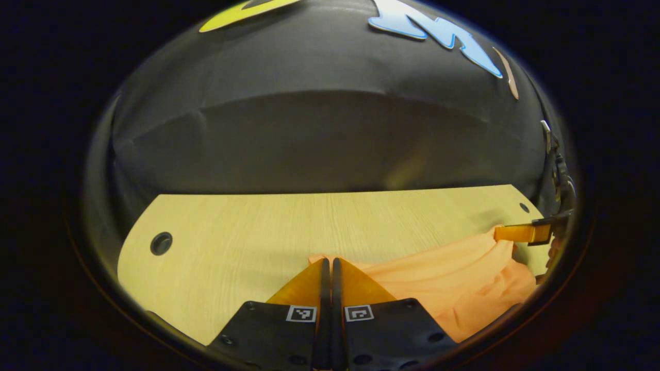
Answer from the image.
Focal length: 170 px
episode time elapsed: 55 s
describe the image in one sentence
A fisheye wrist view shows a black gripper with orange fingers over a light wood table, with an orange cloth on the right, another orange-tipped gripper near it, and a dark backdrop with colourful shapes behind.
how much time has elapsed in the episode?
55 s
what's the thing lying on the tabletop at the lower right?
It's a crumpled piece of orange cloth.
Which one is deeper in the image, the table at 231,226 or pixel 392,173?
Pixel 392,173 is farther.
